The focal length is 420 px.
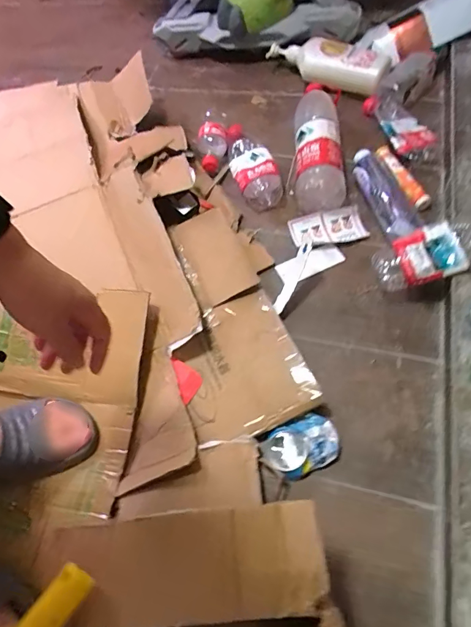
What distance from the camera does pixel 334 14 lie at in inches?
38.72

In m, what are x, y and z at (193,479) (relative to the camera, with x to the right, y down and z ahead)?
(-0.055, 0.217, 0.550)

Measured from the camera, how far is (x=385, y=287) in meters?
0.666

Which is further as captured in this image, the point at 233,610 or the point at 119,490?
the point at 119,490

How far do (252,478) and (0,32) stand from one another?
1.955 meters

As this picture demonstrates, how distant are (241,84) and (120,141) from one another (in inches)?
14.09

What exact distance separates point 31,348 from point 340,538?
20.29 inches

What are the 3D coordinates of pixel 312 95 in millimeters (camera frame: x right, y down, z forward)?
(166, -469, 880)

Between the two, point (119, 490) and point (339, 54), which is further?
point (339, 54)

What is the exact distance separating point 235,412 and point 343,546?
0.215 metres

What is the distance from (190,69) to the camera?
1.117 metres

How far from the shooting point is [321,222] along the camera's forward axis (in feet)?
2.519

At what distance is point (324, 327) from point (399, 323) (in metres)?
0.115

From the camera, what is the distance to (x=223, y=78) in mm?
1070

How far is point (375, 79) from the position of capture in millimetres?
883

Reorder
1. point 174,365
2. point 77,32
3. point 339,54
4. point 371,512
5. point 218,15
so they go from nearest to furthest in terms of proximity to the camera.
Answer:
point 371,512 → point 174,365 → point 339,54 → point 218,15 → point 77,32

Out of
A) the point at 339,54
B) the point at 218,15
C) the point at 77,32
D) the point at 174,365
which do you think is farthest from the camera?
the point at 77,32

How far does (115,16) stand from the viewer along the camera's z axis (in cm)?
126.0

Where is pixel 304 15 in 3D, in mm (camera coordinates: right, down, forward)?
(180, -775, 1058)

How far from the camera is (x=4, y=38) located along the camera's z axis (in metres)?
1.618

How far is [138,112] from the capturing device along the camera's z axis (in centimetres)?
93.0

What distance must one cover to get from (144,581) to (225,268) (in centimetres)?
51.9

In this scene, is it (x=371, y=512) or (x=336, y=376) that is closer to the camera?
(x=371, y=512)
